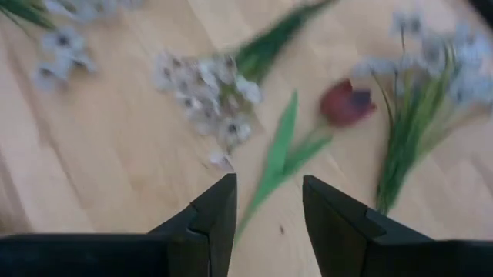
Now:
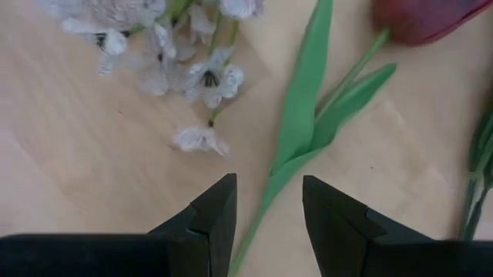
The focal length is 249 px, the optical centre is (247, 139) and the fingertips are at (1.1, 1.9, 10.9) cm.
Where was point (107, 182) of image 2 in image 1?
[160, 182]
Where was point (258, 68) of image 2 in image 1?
[259, 127]
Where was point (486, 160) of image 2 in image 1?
[385, 190]
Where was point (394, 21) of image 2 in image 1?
[328, 113]
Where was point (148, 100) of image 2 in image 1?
[196, 137]
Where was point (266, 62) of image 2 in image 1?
[263, 125]
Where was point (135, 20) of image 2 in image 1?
[205, 96]
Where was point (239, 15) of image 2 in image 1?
[253, 101]
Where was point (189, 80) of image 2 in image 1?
[220, 128]
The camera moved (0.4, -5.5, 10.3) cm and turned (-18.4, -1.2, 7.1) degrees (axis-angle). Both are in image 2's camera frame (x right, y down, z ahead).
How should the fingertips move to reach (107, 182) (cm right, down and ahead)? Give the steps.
Match in image 1: (160, 182)
Lens distortion: small
Corrected for the turn = (160, 182) rotated by (18.4, 1.2, -7.1) degrees = (168, 112)
Disparity in y = 112 − 182 = -70 px
Pixels from centre = 112 − 139 = -27 px
Depth = (focal length × move down − pixels from centre × move ahead) ÷ disparity = (249 × (-5.5) − (-27) × 10.3) ÷ (-70) = (-1369.5 − (-278.1)) ÷ (-70) = -1091.4 ÷ (-70) = 15.6 cm
Right of the camera = (x − centre x) × depth ÷ focal length = (107 − 247) × 15.6 ÷ 249 = -8.8 cm
Down from the camera = (y − centre y) × depth ÷ focal length = (182 − 139) × 15.6 ÷ 249 = 2.7 cm
Offset = (right, down, depth) − fingertips = (-8.8, 2.7, 15.6) − (1.1, 1.9, 10.9) = (-9.9, 0.8, 4.7) cm
Would closing now pinch that exact spot? no
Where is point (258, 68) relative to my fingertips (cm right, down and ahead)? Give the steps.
Match in image 1: (259, 127)
Lens distortion: small
Corrected for the turn = (259, 127) rotated by (18.4, 1.2, -7.1) degrees = (258, 41)
Disparity in y = 41 − 68 = -27 px
Pixels from centre = 41 − 139 = -98 px
Depth = (focal length × move down − pixels from centre × move ahead) ÷ disparity = (249 × (-5.5) − (-98) × 10.3) ÷ (-27) = (-1369.5 − (-1009.4)) ÷ (-27) = -360.1 ÷ (-27) = 13.3 cm
Right of the camera = (x − centre x) × depth ÷ focal length = (258 − 247) × 13.3 ÷ 249 = 0.6 cm
Down from the camera = (y − centre y) × depth ÷ focal length = (68 − 139) × 13.3 ÷ 249 = -3.8 cm
Offset = (right, down, depth) − fingertips = (0.6, -3.8, 13.3) − (1.1, 1.9, 10.9) = (-0.5, -5.7, 2.4) cm
Would closing now pinch that exact spot? no
